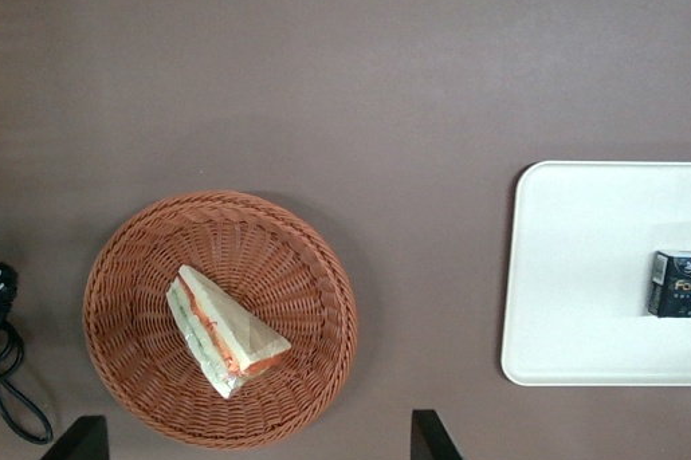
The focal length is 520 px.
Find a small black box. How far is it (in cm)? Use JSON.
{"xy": [680, 284], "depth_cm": 56.5}
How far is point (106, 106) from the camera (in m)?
0.55
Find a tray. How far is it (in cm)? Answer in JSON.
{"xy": [565, 267], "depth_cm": 59.0}
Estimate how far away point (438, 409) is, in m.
0.63
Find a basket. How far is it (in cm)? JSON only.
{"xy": [124, 361], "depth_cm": 58.2}
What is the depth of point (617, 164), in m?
0.56
